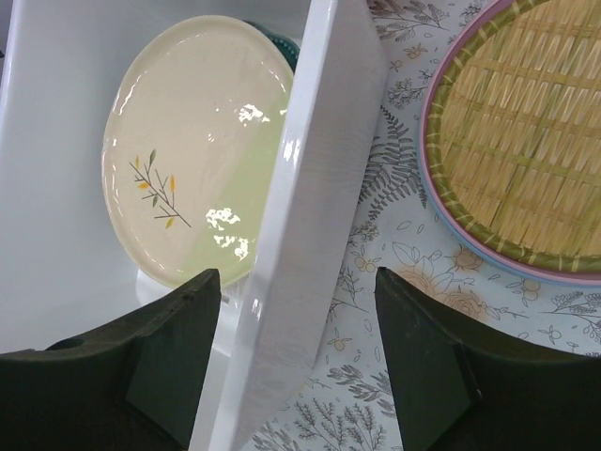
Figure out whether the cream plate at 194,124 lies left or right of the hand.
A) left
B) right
A
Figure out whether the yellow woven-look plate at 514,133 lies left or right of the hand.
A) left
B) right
B
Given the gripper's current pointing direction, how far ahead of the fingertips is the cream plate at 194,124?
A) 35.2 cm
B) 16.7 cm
B
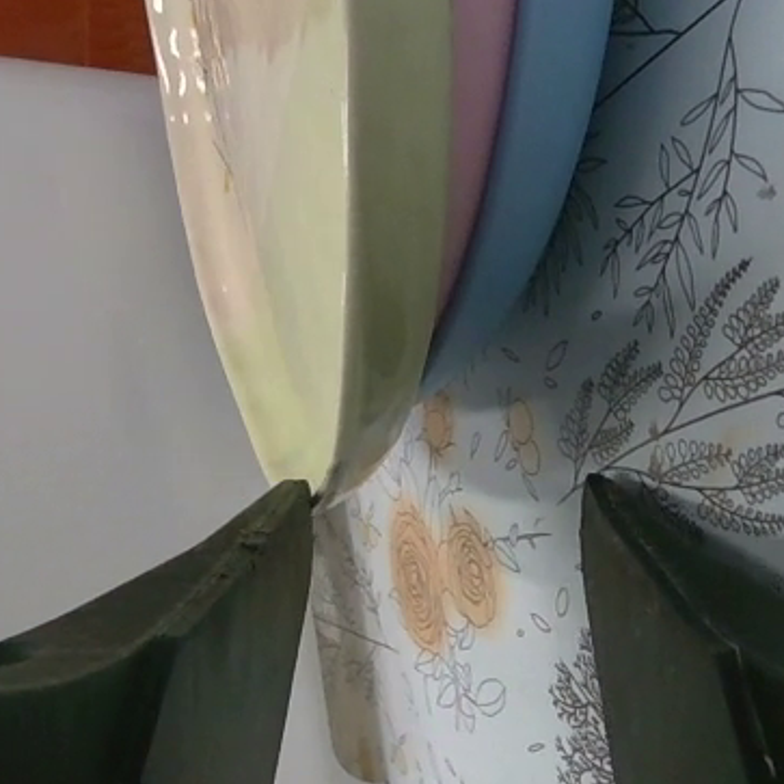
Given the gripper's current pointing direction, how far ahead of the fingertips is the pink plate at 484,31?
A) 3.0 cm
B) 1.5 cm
B
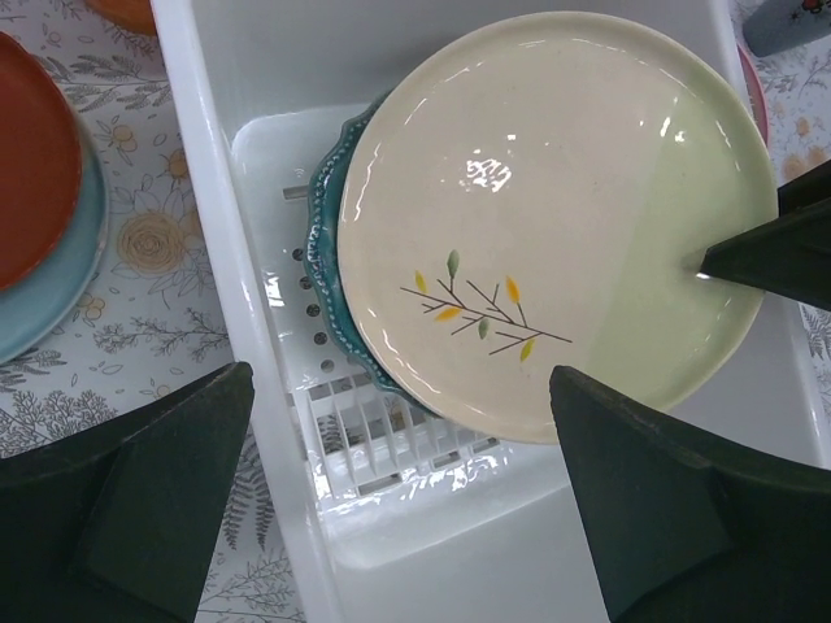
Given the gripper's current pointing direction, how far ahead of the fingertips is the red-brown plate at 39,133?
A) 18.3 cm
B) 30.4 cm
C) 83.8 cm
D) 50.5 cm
A
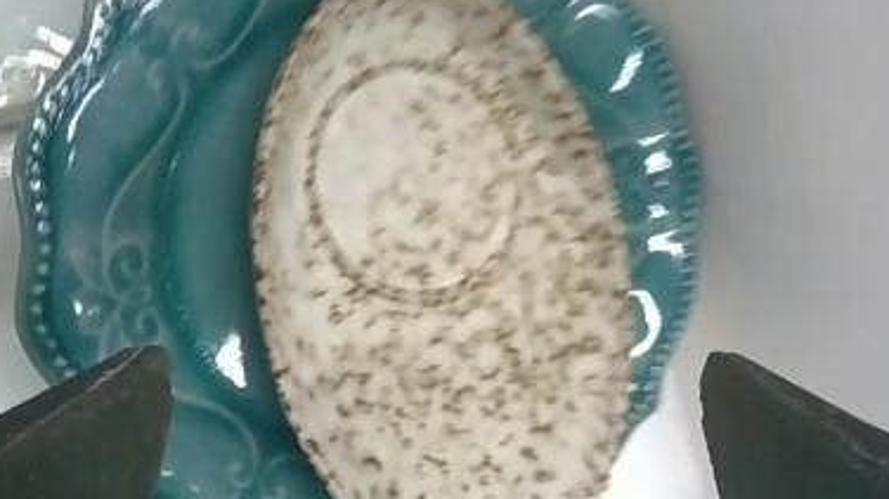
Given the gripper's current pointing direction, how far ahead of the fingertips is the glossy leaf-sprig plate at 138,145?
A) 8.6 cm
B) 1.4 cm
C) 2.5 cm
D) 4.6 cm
A
